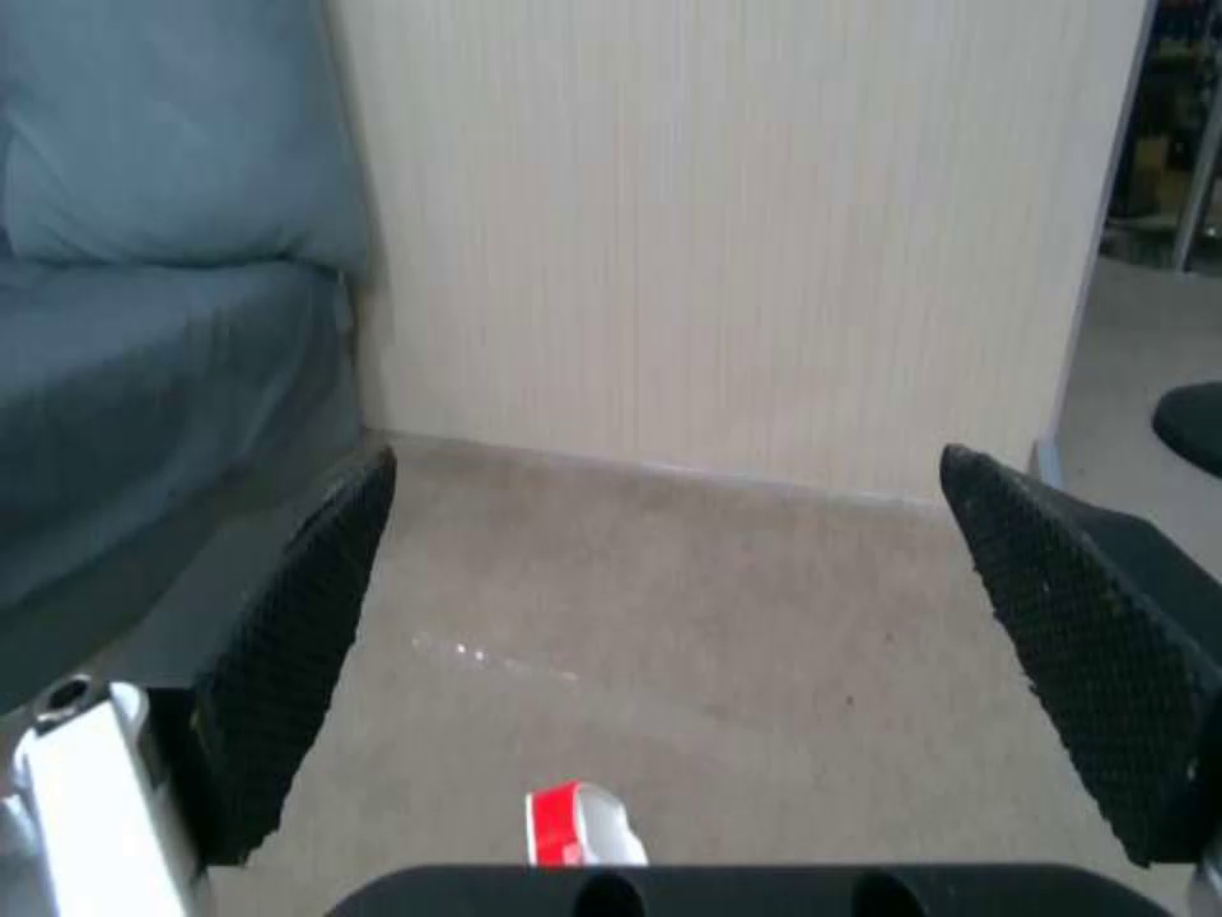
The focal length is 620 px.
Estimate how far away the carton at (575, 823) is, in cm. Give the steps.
True size ≈ 10.1 cm
Opposite edges: (526, 824), (629, 823)
Size in pixels = sqrt((629 - 526)^2 + (824 - 823)^2) = 103 px
Distance = focal length * true size / size in pixels = 620 * 10.1 / 103 = 60.8 cm
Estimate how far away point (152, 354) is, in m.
0.820
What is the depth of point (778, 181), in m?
0.915
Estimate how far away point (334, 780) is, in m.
0.667
